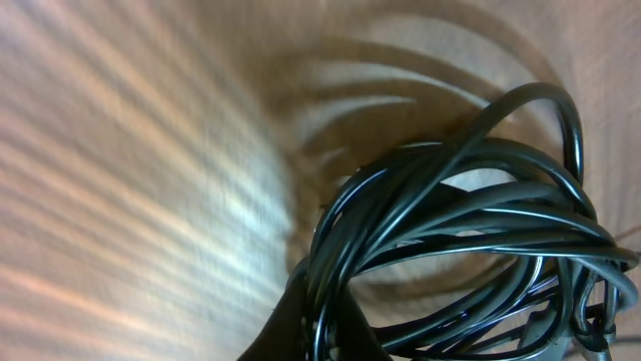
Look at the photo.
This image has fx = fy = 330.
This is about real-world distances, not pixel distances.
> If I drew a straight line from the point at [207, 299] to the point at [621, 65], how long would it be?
about 0.142 metres
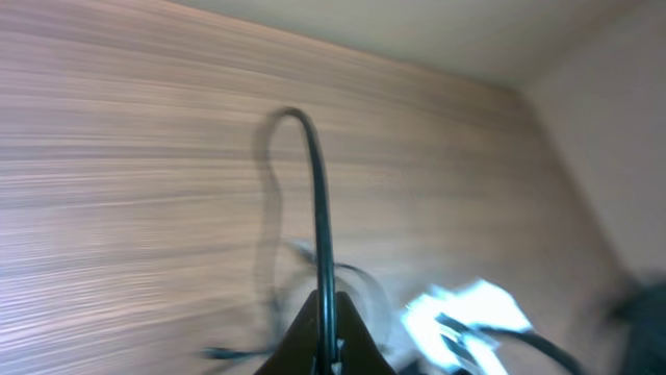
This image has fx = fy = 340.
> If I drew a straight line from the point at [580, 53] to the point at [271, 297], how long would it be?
about 0.878 metres
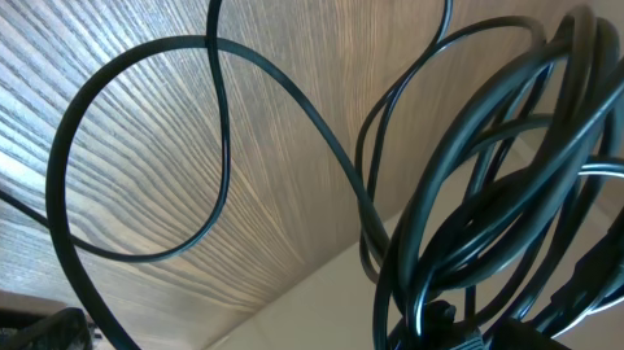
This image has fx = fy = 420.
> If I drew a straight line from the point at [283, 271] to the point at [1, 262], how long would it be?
about 0.455 metres
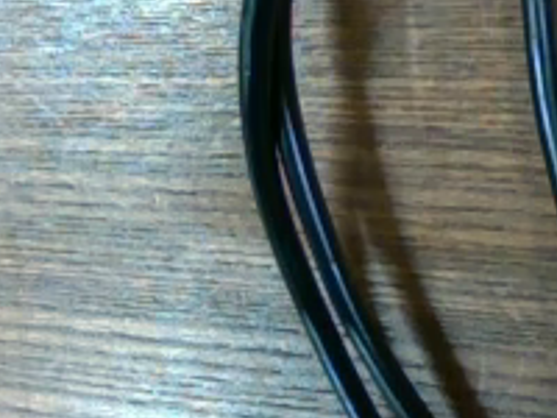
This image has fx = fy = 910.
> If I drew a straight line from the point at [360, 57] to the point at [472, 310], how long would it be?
about 0.033 metres
